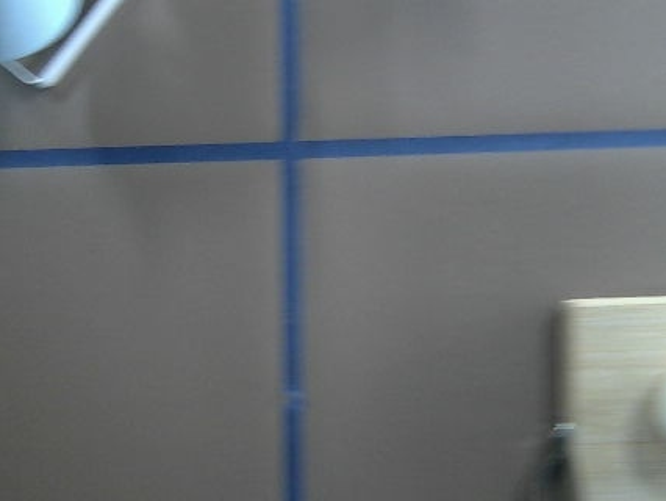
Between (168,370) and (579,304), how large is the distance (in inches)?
8.66

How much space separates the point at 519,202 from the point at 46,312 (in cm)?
26.2

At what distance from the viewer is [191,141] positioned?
1.285 feet

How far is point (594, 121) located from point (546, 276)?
0.290 feet

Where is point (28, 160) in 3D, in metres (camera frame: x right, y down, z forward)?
(-0.165, -0.049, 0.390)

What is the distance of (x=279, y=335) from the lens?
15.48 inches

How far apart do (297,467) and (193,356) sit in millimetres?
81

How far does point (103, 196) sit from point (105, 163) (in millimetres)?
18

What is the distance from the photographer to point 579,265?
1.294 ft

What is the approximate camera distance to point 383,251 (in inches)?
15.49

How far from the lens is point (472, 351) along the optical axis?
1.294 feet

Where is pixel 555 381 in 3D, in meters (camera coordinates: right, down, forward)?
(0.119, 0.070, 0.394)

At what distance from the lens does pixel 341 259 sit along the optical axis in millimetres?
393

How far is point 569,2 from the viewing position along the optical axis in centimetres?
39.3

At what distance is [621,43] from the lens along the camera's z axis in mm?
394

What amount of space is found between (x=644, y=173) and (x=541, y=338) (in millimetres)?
106

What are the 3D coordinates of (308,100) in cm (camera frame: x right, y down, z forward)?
(-1.3, -8.1, 39.2)

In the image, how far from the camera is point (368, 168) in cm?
39.3
